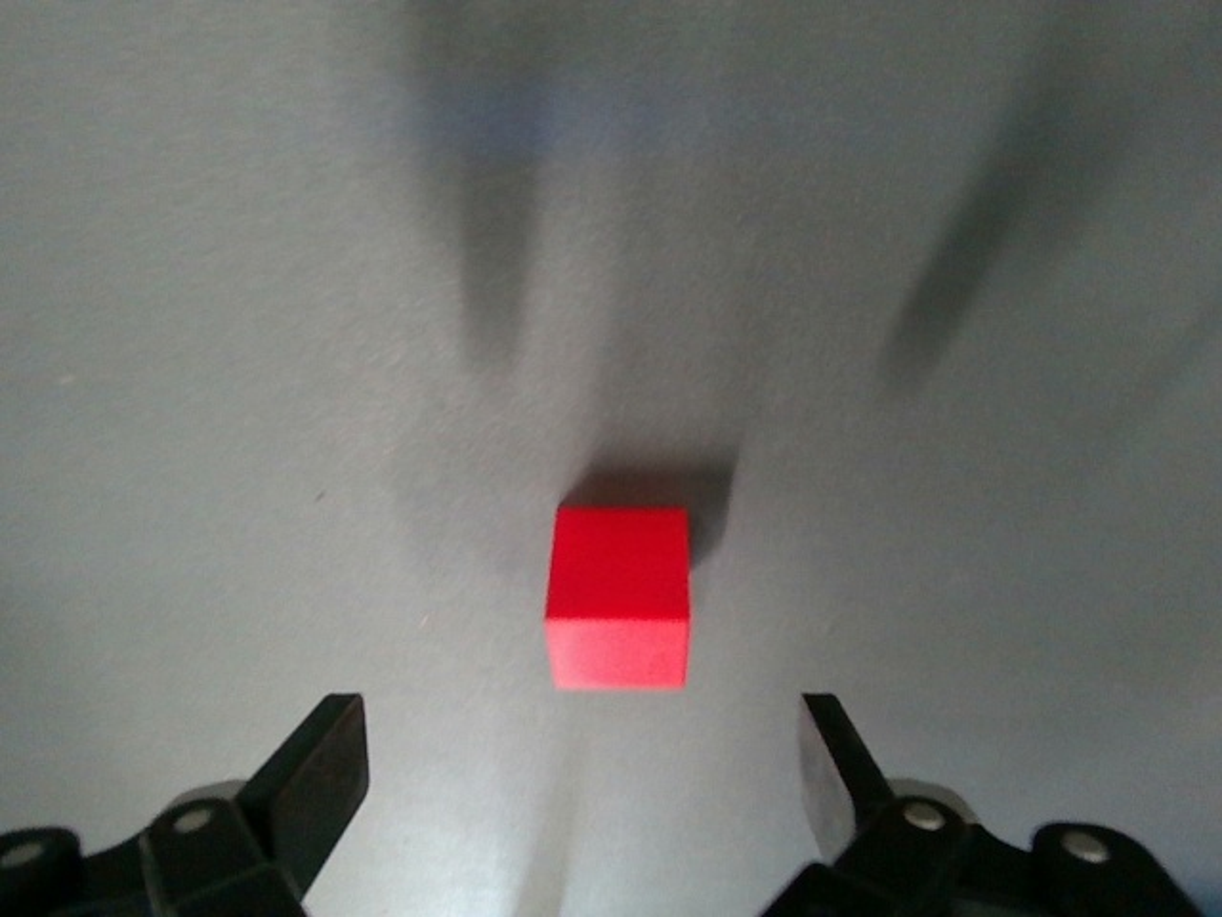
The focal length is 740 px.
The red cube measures 3.4 cm across.
